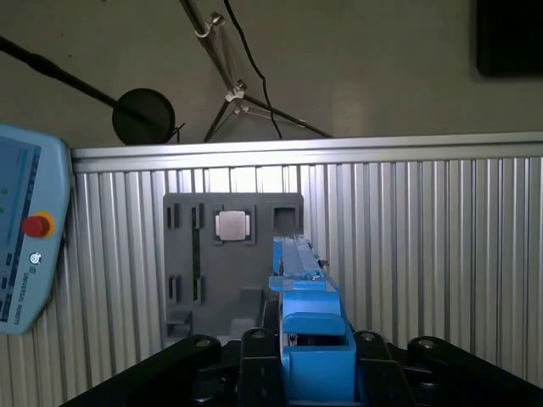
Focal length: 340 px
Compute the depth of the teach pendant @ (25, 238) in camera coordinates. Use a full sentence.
As far as I can tell, the teach pendant @ (25, 238) is 46.2 cm from the camera.
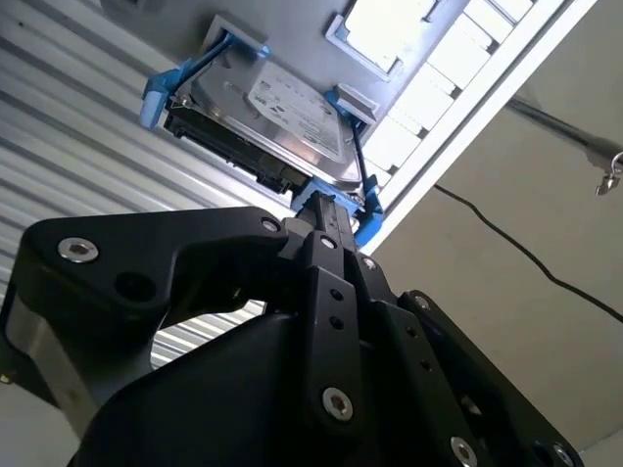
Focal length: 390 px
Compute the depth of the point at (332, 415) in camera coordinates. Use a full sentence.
As far as I can tell, the point at (332, 415) is 6.3 cm from the camera.
